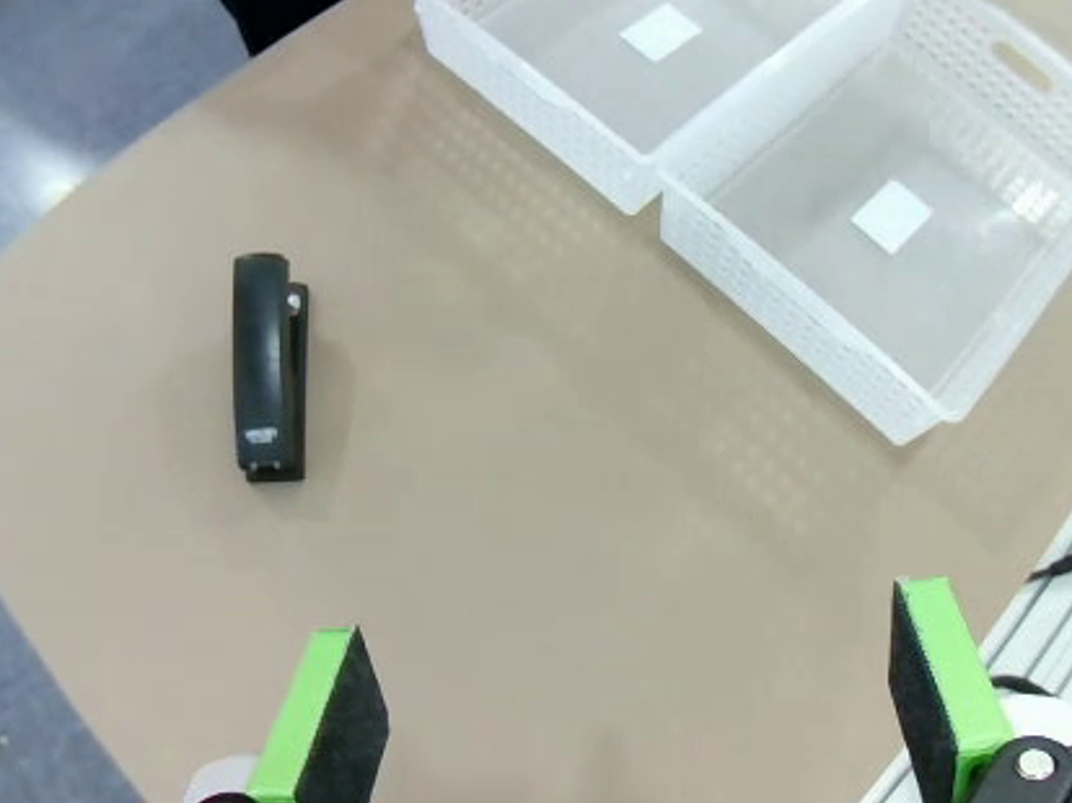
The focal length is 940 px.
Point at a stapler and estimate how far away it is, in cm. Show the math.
Position in the image: (265, 366)
Edge pixels: (269, 255), (269, 480)
Span in the image = 480 - 255 = 225 px
True span ≈ 11.9 cm
Distance = focal length * true span / span in the image = 940 * 11.9 / 225 = 49.7 cm
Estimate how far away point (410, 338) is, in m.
0.534
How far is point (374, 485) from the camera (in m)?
0.497
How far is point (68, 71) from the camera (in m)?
1.757
